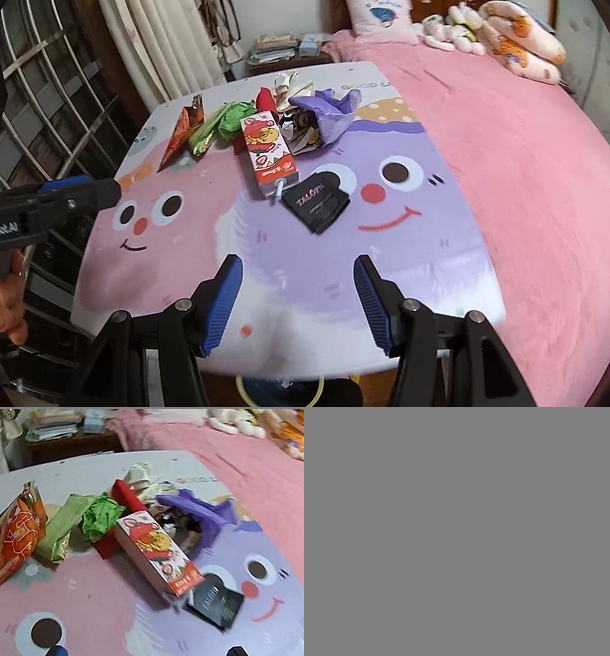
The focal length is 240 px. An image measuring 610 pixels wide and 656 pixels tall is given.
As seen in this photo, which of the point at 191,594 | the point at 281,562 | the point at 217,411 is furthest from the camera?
the point at 217,411

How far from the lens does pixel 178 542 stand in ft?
1.237

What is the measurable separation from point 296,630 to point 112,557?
32.4cm

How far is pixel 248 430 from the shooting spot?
142.7 centimetres

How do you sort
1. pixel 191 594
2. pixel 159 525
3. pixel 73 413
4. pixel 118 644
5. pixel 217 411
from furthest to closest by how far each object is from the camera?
pixel 217 411, pixel 73 413, pixel 159 525, pixel 191 594, pixel 118 644

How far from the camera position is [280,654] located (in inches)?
11.39

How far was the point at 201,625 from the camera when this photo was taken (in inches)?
12.05

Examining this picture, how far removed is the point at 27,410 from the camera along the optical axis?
1.172m

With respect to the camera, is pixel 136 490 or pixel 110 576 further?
pixel 136 490

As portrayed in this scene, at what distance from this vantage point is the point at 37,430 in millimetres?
1051

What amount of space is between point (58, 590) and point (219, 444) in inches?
44.23

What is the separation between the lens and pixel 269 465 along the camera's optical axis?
3.811 ft

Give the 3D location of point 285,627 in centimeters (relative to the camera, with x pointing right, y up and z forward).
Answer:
(21.6, -13.9, 32.4)

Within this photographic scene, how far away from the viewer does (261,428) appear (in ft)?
4.881

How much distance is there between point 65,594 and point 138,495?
8.47 inches

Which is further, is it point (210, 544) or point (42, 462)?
point (42, 462)

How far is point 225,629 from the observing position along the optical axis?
306 mm

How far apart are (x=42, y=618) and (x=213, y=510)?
307 mm

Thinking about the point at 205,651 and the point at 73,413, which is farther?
the point at 73,413

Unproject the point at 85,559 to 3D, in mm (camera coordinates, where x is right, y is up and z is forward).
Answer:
(-100, -39, 355)

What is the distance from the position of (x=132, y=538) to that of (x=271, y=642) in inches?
10.01

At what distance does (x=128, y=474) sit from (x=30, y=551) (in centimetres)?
22.2

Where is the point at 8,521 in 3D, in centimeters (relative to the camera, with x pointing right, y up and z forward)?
(-22.4, 2.9, 33.8)
